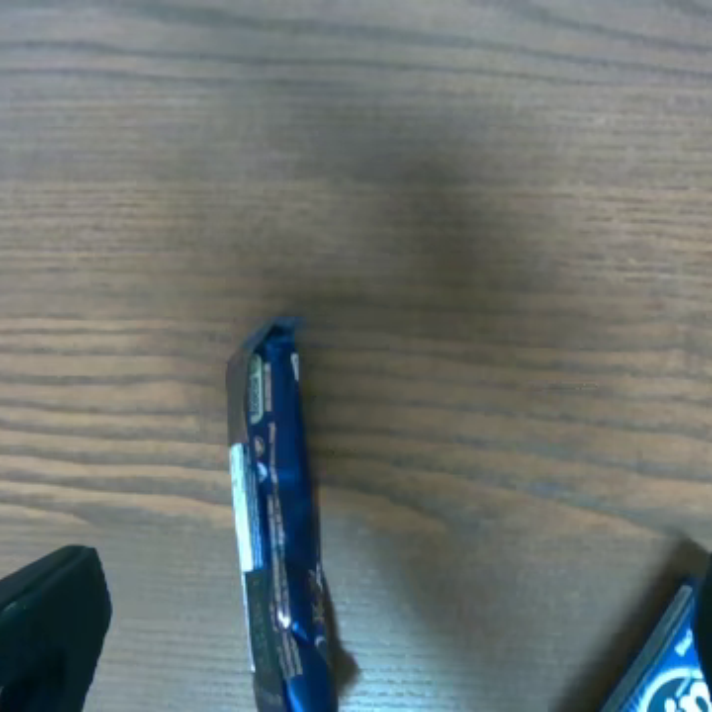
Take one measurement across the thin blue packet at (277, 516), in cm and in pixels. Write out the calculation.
Physical span ≈ 2.7 cm
Edge pixels: (236, 521), (315, 513)
Apparent span = sqrt((315 - 236)^2 + (521 - 513)^2) = 79 px
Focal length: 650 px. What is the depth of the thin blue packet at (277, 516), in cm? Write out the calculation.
Distance = focal length * physical span / apparent span = 650 * 2.7 / 79 = 22.2 cm
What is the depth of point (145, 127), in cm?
28.3
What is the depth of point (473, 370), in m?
0.25
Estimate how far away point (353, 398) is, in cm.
24.9
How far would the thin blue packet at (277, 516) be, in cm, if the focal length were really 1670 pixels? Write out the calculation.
Distance = focal length * physical span / apparent span = 1670 * 2.7 / 79 = 57.1 cm
